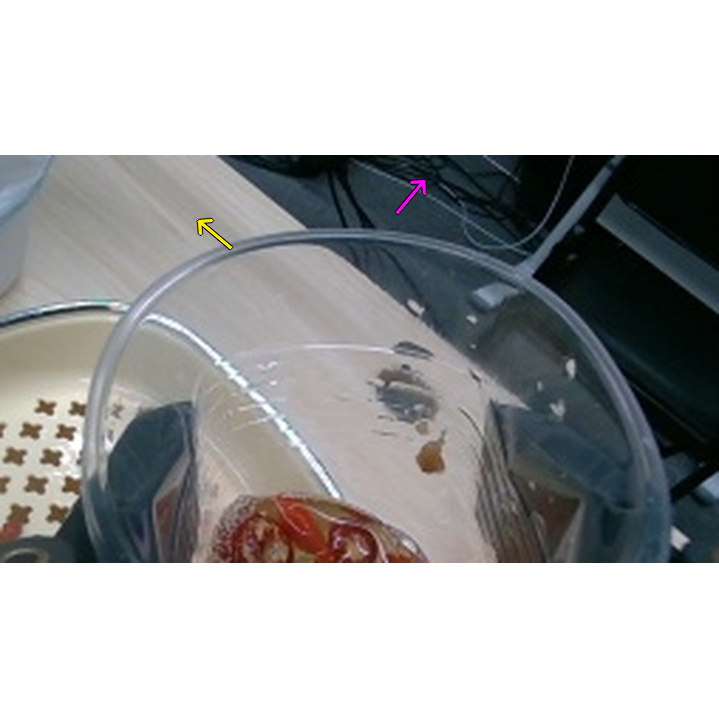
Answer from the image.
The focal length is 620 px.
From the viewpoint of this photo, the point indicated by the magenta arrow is 2.2 m away.
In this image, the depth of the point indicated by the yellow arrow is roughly 0.5 m.
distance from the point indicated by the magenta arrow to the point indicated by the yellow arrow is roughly 1.8 m
